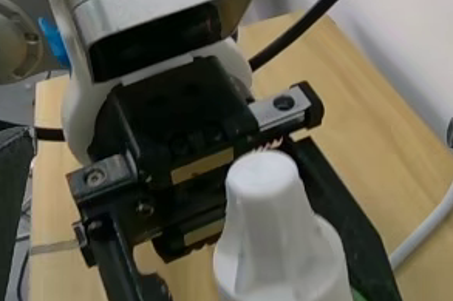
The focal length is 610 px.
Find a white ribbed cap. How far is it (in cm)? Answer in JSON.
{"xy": [280, 269], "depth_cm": 11.3}
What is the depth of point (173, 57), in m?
0.175
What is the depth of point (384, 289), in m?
0.153
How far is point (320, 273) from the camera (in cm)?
11.5
